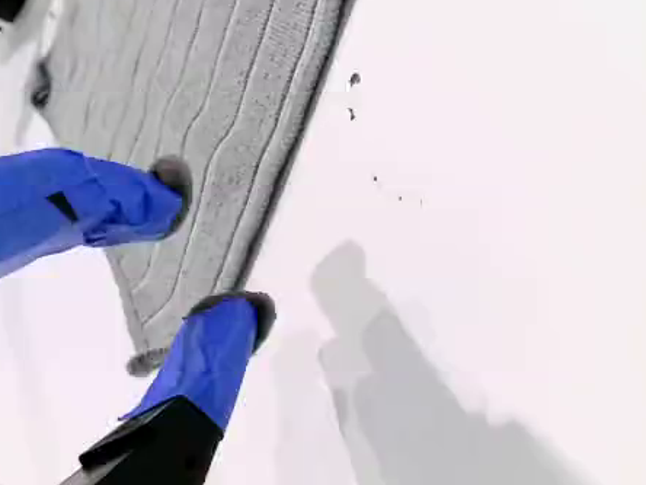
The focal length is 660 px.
Q1. Depth order question: does the spot at pixel column 507, row 197 come after the towel located at column 221, row 44 going away from the camera? Answer yes or no.
A1. no

Q2. What's the z-distance of the spot at pixel column 6, row 414 from the camera (inches)? No need to be exact. Reply in plain English.
A2. The spot at pixel column 6, row 414 sits 15 in from the camera.

Q3. In the actual world, the towel located at column 221, row 44 is how far from the spot at pixel column 306, row 430 (inches)? No need to be exact. Reply in plain English.
A3. The 3D distance between the towel located at column 221, row 44 and the spot at pixel column 306, row 430 comes to 5 in.

Q4. Based on this photo, what's the distance between the spot at pixel column 288, row 399 and the spot at pixel column 13, row 420 (inches)? No need to be exact. Reply in plain English.
A4. A straight line from the spot at pixel column 288, row 399 to the spot at pixel column 13, row 420 would be 11 in long.

Q5. Is the distance from the camera to the spot at pixel column 306, row 430 smaller than the distance from the camera to the spot at pixel column 639, row 219? Answer yes or no.
A5. no

Q6. Guess how far the spot at pixel column 243, row 402 is from the lens. Give it in inches. No need to be exact. Reply in plain English.
A6. The spot at pixel column 243, row 402 appears at a camera distance of 7 in.

Q7. Is the spot at pixel column 13, row 420 more in the foreground than the spot at pixel column 288, row 399? Answer yes or no.
A7. no

